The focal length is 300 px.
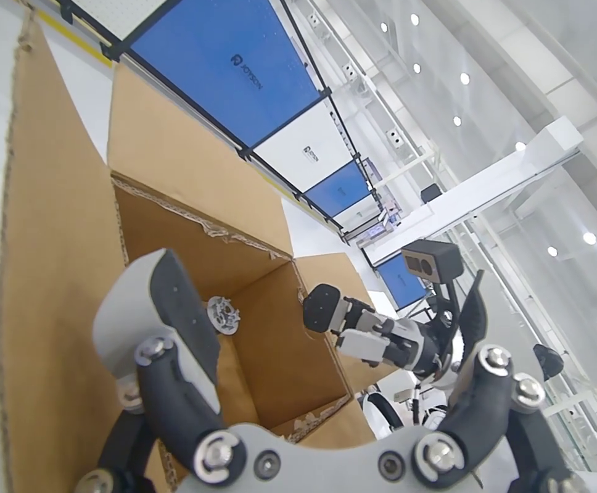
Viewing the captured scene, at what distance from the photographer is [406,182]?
6.640 metres

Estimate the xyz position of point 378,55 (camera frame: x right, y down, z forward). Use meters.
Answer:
(1.899, -4.607, 6.976)

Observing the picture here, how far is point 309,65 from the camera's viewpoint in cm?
278.4

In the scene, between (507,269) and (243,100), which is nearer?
(243,100)

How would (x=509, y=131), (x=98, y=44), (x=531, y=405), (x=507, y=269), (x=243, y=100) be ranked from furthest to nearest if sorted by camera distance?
(x=507, y=269)
(x=509, y=131)
(x=243, y=100)
(x=98, y=44)
(x=531, y=405)

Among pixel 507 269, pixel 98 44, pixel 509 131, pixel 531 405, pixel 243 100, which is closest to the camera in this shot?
pixel 531 405

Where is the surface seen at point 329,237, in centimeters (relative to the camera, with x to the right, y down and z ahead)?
(54.1, -14.9, 512.8)

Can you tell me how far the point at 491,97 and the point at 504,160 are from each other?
140.7cm

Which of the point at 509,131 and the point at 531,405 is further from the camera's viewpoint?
the point at 509,131

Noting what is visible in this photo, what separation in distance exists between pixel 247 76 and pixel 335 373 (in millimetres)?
2814

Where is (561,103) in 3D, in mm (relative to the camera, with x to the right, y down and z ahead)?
(4010, -2216, 4009)

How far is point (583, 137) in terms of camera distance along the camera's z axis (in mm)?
3741

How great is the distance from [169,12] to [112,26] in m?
0.368

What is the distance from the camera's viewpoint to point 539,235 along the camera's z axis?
5581 millimetres

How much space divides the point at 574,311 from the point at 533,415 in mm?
7723

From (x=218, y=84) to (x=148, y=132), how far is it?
2.700m

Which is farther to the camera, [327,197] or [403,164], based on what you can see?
[403,164]

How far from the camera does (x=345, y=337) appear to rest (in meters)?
0.278

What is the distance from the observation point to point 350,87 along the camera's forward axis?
6.784m

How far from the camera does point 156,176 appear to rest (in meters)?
0.272

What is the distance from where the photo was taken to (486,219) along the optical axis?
6.225m

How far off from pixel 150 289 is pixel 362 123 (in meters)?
7.492

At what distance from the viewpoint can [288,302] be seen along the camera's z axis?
1.529 feet
